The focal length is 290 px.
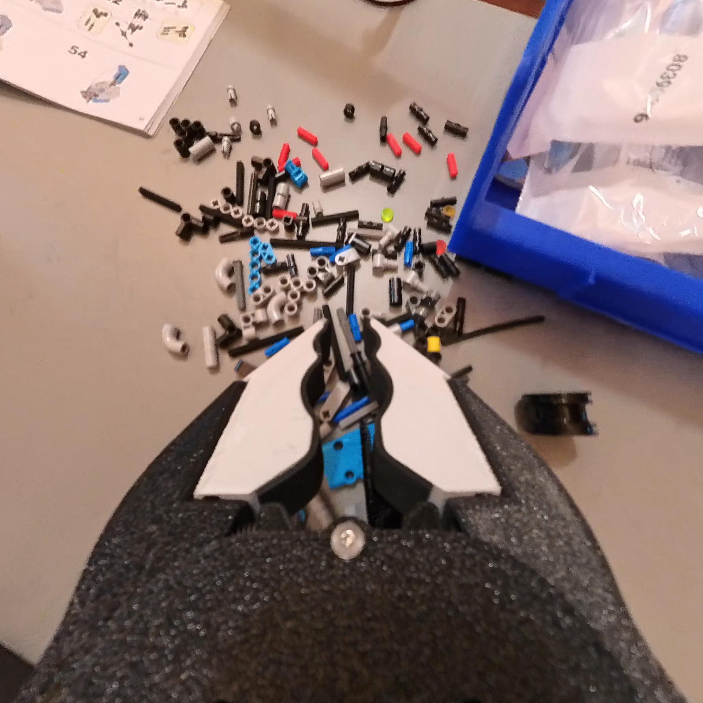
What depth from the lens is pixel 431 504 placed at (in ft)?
0.197

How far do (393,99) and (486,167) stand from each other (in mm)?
144

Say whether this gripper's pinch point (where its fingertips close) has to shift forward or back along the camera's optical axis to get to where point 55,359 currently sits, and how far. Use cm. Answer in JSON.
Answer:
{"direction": "forward", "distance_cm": 2.8}

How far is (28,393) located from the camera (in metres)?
0.176

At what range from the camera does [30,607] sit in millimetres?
155

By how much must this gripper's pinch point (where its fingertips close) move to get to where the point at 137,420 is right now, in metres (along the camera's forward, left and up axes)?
(0.020, 0.124, -0.055)

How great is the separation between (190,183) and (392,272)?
0.151m

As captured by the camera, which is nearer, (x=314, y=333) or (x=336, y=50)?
(x=314, y=333)

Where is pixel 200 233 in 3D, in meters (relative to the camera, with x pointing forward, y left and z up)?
(0.194, 0.099, 0.078)

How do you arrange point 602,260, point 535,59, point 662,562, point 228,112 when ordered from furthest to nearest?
point 228,112
point 662,562
point 602,260
point 535,59

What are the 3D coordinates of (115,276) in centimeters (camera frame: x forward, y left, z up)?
(18.9, 15.2, 4.8)

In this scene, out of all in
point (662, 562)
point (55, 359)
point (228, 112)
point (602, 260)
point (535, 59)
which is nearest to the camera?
point (535, 59)

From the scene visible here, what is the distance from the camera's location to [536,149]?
0.164 meters

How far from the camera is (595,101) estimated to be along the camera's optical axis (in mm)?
135

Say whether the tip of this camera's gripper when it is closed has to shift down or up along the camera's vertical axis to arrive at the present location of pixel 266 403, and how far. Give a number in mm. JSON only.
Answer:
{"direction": "down", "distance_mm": 30}

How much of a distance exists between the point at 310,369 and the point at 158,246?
0.164m

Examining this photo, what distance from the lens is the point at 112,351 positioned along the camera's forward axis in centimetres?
18.0

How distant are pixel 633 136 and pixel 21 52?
39.0 centimetres

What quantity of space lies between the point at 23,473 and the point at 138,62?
0.289 m

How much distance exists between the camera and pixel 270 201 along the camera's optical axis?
0.631ft

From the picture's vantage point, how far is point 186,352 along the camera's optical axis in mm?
177

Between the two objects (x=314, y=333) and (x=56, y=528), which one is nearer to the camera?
(x=314, y=333)

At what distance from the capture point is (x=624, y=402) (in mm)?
166

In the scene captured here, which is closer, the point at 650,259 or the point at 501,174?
the point at 650,259

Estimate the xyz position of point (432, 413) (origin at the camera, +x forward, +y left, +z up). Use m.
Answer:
(0.082, -0.023, -0.017)

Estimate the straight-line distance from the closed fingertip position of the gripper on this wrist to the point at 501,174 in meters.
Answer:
0.138

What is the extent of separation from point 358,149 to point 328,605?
237mm
